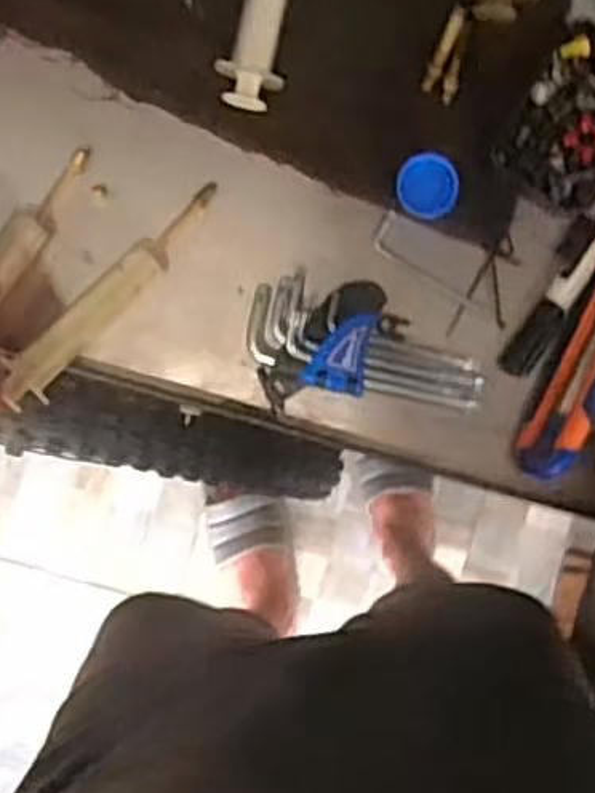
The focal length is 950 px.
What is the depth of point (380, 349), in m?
0.501
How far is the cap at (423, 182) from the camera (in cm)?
50.4
